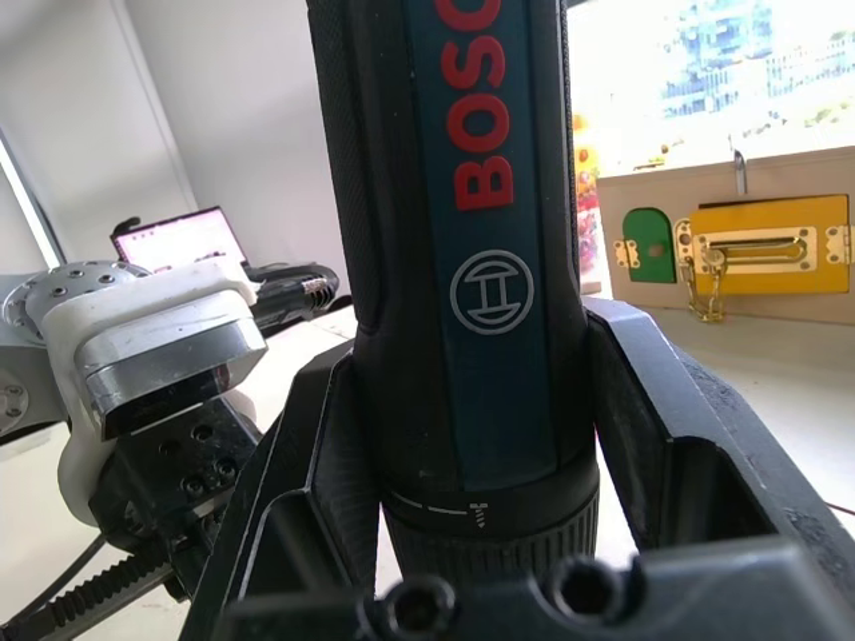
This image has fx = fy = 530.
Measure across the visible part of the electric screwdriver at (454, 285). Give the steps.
Physical size: about 3.1 cm
Endpoints: (353, 293), (575, 277)
Size in the image = sqrt((575 - 353)^2 + (293 - 277)^2) = 223 px
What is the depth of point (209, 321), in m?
0.138
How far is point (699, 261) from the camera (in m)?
0.422
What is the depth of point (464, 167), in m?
0.063
